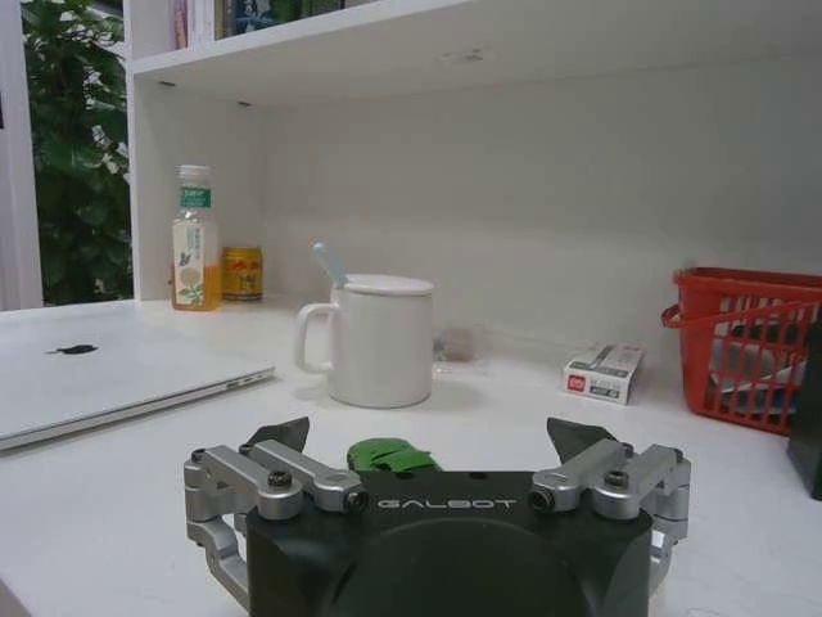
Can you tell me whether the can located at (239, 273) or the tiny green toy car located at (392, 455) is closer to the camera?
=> The tiny green toy car
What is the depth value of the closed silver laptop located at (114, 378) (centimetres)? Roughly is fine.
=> 40 cm
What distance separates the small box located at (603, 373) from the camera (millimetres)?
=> 452 mm
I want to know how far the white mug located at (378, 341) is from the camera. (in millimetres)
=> 390 mm
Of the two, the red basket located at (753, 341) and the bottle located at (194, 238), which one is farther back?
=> The bottle
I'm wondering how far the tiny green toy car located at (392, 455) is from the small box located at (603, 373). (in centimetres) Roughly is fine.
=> 26 cm
